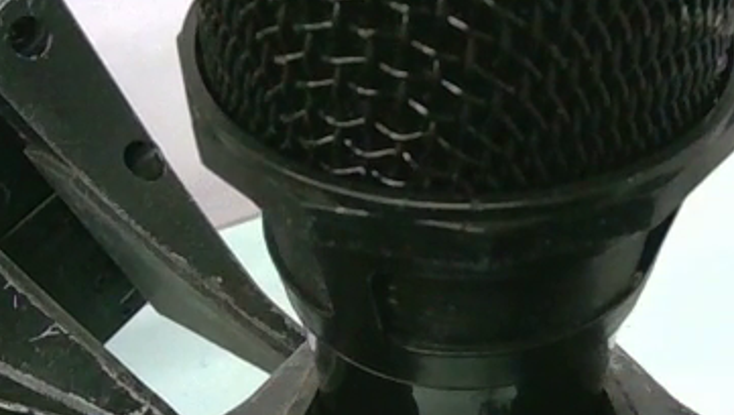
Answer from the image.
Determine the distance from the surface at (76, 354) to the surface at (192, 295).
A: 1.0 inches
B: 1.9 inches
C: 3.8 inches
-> A: 1.0 inches
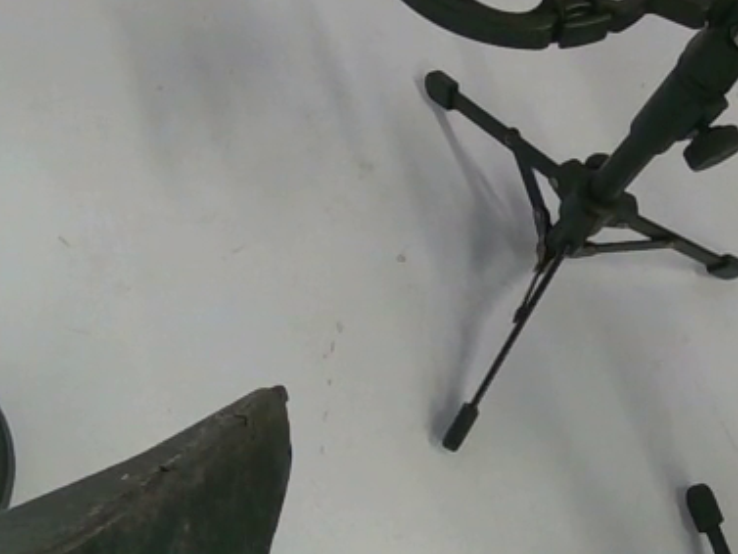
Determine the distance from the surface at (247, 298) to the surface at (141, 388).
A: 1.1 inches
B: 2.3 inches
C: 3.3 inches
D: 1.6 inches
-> B: 2.3 inches
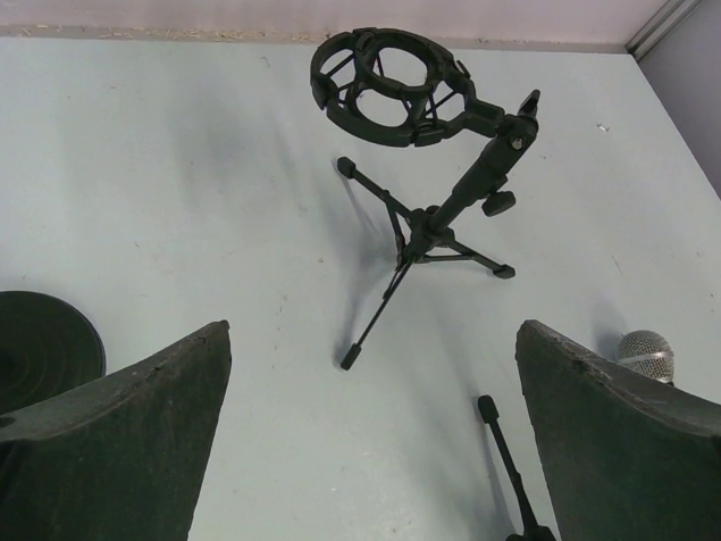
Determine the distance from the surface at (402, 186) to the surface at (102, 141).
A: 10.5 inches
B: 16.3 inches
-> A: 10.5 inches
